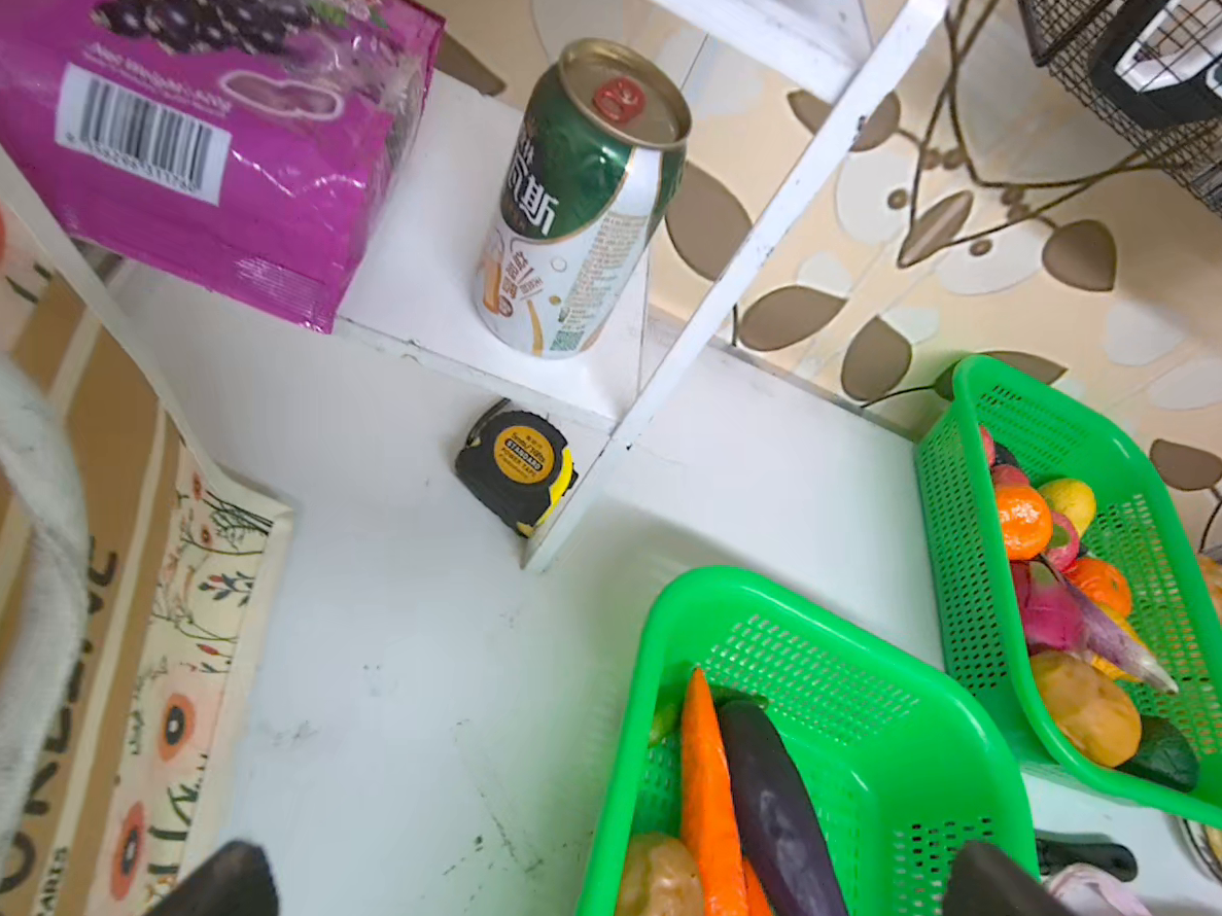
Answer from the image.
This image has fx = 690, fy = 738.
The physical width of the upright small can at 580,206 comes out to 6.5 centimetres.
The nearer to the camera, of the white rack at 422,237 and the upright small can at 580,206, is the upright small can.
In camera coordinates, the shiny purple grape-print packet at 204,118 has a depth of 22.6 centimetres.
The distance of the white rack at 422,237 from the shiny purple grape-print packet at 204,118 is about 12.1 centimetres.
